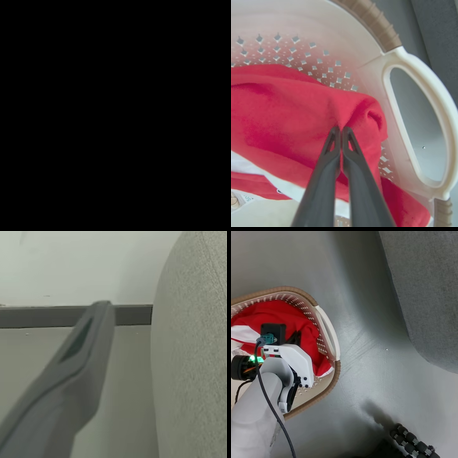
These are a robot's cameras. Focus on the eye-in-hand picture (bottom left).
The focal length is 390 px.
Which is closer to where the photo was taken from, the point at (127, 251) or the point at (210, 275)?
the point at (210, 275)
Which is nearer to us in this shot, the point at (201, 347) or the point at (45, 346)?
the point at (201, 347)
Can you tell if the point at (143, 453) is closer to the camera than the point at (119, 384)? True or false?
true
